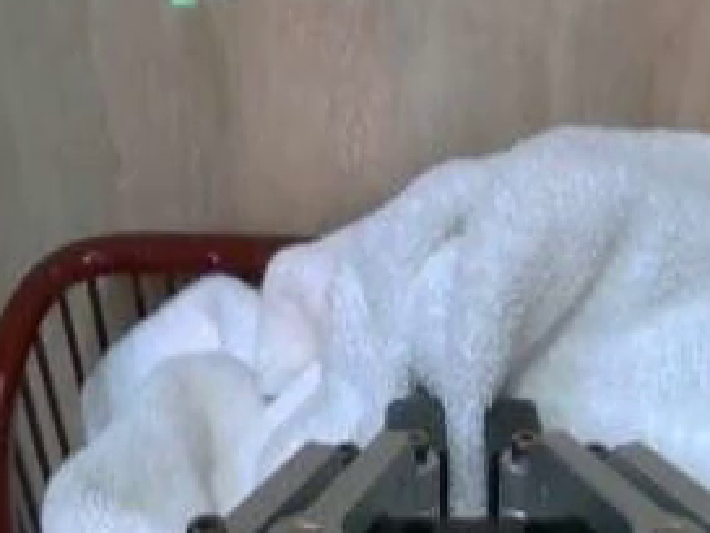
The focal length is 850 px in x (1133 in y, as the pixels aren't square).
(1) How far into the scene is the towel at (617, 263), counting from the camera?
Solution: Seen from the camera, the towel at (617, 263) lies at a depth of 0.211 m.
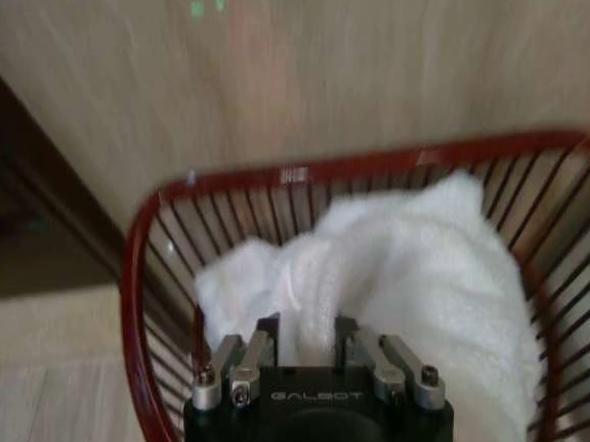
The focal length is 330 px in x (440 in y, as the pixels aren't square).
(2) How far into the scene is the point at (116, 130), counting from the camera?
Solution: Seen from the camera, the point at (116, 130) lies at a depth of 0.284 m.
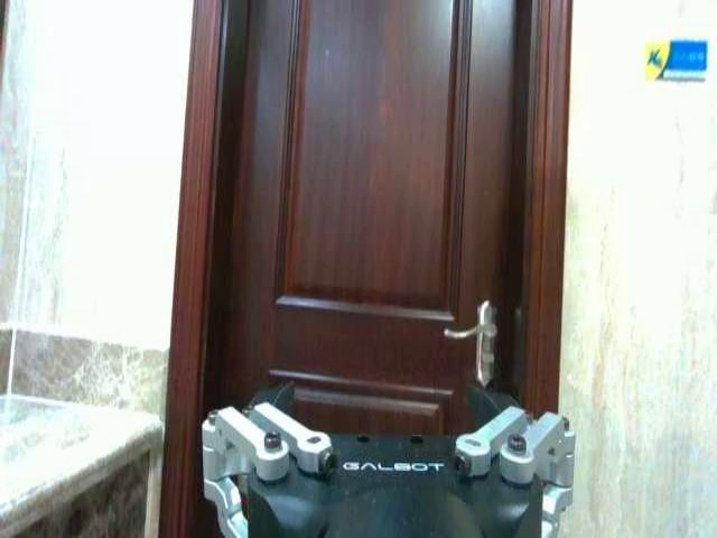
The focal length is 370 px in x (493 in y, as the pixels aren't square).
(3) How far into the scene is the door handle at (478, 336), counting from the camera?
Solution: Seen from the camera, the door handle at (478, 336) lies at a depth of 0.859 m.
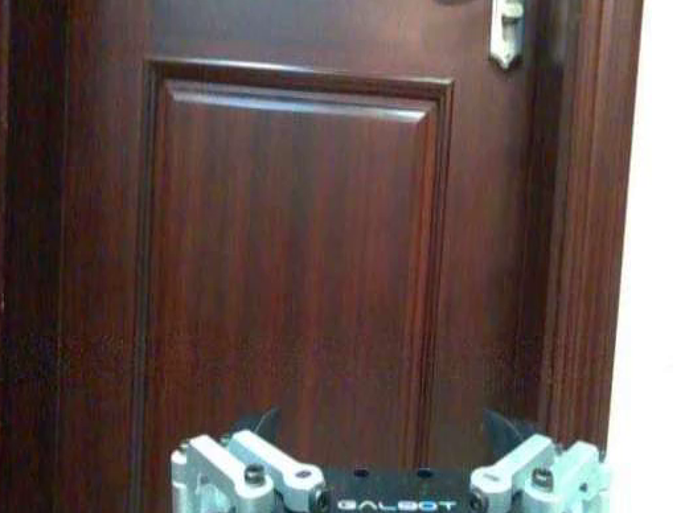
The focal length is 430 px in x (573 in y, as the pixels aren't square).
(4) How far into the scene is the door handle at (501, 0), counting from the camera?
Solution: Seen from the camera, the door handle at (501, 0) lies at a depth of 0.588 m.
